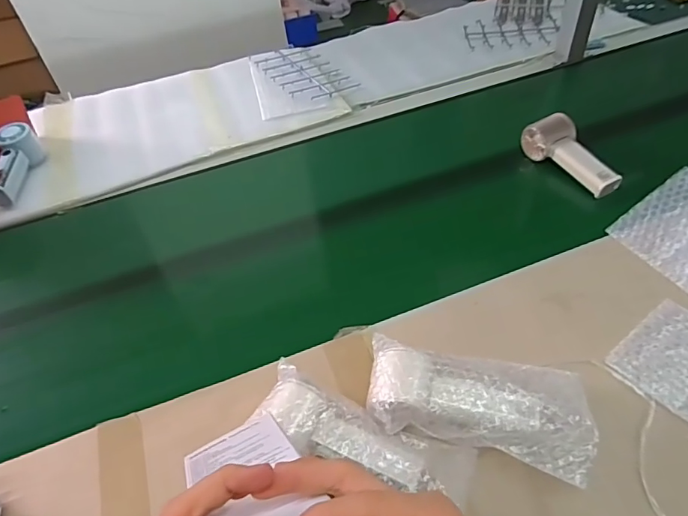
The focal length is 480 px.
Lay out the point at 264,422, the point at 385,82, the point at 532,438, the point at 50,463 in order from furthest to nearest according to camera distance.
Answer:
1. the point at 385,82
2. the point at 50,463
3. the point at 532,438
4. the point at 264,422

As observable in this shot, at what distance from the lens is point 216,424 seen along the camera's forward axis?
1.573ft

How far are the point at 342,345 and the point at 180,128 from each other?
1.736 feet

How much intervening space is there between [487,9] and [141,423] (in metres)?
1.078

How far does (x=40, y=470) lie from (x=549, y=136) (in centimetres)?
75.6

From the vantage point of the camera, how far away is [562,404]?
1.435 feet

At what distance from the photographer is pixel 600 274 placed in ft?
1.847

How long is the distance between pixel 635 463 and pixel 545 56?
0.782m

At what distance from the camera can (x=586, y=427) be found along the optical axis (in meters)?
0.418

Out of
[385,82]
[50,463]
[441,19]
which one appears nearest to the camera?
[50,463]

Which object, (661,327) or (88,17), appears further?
(88,17)

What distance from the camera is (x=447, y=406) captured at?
0.422 m

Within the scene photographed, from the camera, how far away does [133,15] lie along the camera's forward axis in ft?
3.829

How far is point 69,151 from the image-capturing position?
87.9 centimetres

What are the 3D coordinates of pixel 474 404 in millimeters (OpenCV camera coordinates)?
(116, 131, 427)

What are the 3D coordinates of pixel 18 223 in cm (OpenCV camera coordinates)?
(-50.4, -5.4, 73.8)

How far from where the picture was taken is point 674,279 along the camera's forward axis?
556 millimetres

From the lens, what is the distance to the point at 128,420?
49.7cm

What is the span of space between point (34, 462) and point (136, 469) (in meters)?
0.107

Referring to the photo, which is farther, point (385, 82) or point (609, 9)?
point (609, 9)

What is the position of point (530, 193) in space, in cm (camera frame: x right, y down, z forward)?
(31.0, -10.6, 79.2)

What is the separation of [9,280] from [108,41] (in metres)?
0.694
